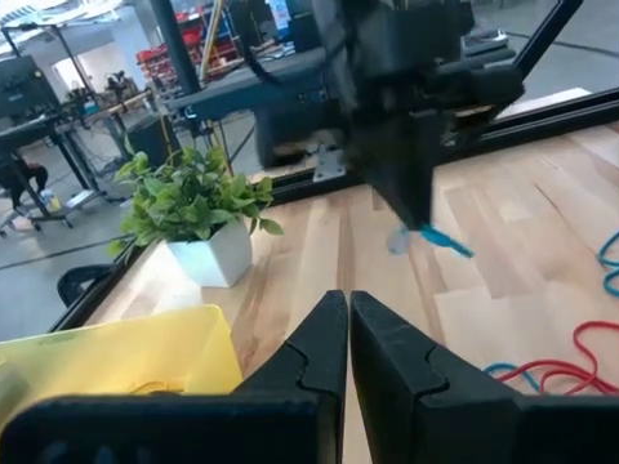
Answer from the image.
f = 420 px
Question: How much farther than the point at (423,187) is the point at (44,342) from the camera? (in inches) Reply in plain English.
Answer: Relative to the point at (423,187), the point at (44,342) is further back by 3.1 in.

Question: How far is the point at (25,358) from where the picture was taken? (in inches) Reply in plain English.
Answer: The point at (25,358) sits 14.8 in from the camera.

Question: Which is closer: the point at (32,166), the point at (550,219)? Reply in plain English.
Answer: Between the point at (550,219) and the point at (32,166), the nearer to the camera turns out to be the point at (550,219).

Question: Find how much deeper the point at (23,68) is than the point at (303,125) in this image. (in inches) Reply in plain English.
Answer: The difference in camera distance, the point at (23,68) minus the point at (303,125), is 122.3 in.

